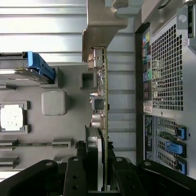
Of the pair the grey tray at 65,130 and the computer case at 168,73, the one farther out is the grey tray.
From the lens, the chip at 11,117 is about 297 millimeters away.
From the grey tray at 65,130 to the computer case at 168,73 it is 212 millimeters.
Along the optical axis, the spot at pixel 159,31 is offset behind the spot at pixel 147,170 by 156 millimeters.
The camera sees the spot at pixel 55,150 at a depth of 317 millimeters.
